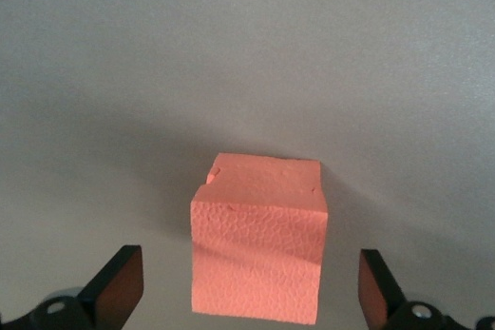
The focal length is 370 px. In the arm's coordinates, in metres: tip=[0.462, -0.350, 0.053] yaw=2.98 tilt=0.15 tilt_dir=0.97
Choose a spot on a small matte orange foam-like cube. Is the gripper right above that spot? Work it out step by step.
Small matte orange foam-like cube: pixel (259, 214)
Going straight down, the gripper lands at: (251, 269)
Offset right in the picture ≈ 0.005 m
Offset up in the picture ≈ 0.028 m
Picture right, in the arm's axes = (cos(yaw), sin(yaw)) = (cos(2.98), sin(2.98)) = (-0.987, 0.161)
Picture up, in the arm's axes = (-sin(yaw), cos(yaw)) = (-0.161, -0.987)
Move = offset right × picture right + offset up × picture up = 0.005 × (-0.987, 0.161) + 0.028 × (-0.161, -0.987) = (-0.009, -0.027) m
Target = tip + move = (0.462, -0.350) + (-0.009, -0.027) = (0.453, -0.377) m
Length of the move = √((-0.009)² + (-0.027)²) = 0.028 m
Lined up (within 0.02 m)? 0.028 ≥ 0.02, so no
